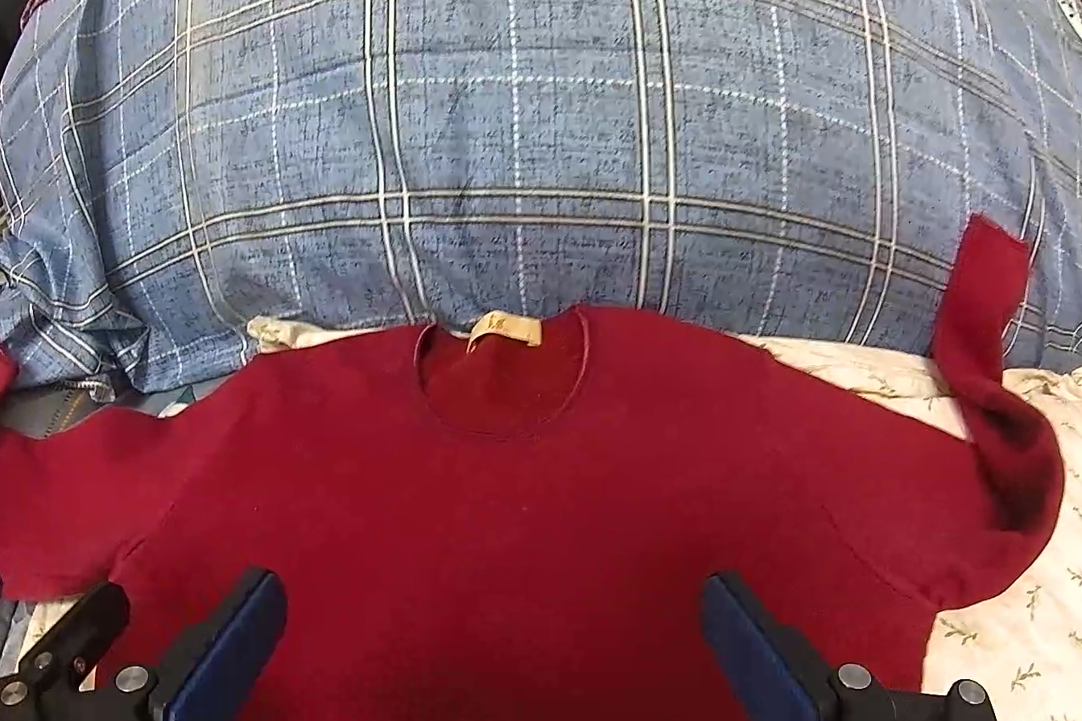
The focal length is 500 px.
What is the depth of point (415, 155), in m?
0.246
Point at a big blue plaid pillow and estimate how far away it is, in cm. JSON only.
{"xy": [481, 117], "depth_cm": 23.5}
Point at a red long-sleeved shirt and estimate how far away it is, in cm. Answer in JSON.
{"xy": [481, 521], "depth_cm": 19.3}
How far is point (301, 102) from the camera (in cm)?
23.9
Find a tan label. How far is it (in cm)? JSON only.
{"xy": [505, 327], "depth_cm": 27.8}
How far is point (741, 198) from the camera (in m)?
0.232
